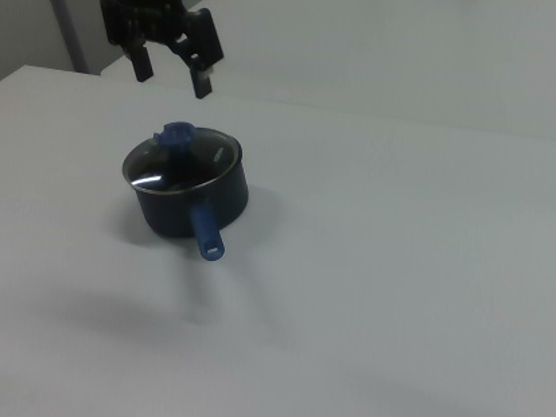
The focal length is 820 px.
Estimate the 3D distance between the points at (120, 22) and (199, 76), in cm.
12.1
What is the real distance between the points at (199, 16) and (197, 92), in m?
0.09
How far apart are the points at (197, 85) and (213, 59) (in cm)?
4.1
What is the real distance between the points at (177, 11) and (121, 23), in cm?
10.1
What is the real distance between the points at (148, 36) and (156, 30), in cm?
3.2
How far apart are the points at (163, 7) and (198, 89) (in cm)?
9.9
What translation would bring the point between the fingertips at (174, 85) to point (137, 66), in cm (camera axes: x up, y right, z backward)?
2.2, -4.3, -0.4
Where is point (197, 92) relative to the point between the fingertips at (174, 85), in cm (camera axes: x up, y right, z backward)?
-1.1, 3.3, 3.6
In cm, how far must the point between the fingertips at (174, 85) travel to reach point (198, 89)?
5.1
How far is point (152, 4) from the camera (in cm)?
84.9
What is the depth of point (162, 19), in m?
0.88
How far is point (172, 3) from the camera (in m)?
0.86
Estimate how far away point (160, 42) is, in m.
0.90
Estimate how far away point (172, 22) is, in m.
0.87
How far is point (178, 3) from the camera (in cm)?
86.7
